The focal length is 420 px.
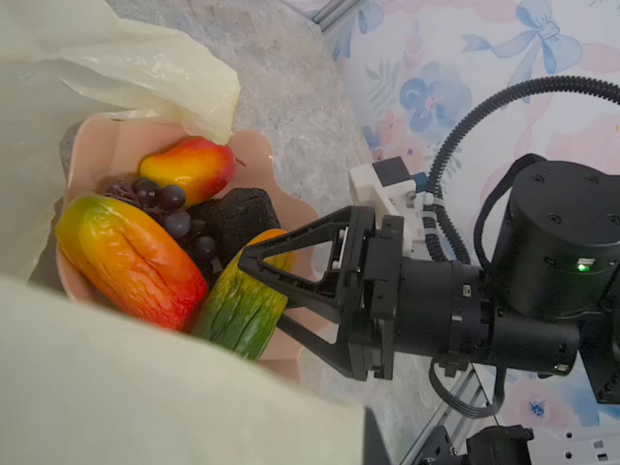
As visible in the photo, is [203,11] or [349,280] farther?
[203,11]

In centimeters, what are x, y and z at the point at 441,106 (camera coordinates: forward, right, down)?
(77.3, 26.0, -23.2)

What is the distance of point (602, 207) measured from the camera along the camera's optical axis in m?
0.195

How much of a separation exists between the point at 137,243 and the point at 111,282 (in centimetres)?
2.4

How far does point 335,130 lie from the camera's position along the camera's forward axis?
72.4 cm

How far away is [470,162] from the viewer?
75.0 cm

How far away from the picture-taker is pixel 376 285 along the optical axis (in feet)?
0.751

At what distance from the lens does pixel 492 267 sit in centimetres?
24.8

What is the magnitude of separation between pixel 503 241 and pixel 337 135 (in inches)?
20.74

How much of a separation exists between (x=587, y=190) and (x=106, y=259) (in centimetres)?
26.0

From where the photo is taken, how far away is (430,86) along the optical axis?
2.570ft

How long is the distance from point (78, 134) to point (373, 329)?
8.61 inches

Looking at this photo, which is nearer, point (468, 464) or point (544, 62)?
point (468, 464)

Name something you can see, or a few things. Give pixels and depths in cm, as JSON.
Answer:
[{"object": "pink dish", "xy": [106, 143], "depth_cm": 31.5}]

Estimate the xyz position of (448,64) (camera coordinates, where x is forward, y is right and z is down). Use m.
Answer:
(0.757, 0.271, -0.307)

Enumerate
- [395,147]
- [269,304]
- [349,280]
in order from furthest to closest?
[395,147] > [269,304] > [349,280]

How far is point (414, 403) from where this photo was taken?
58.8 cm

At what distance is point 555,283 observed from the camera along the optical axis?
0.206 meters
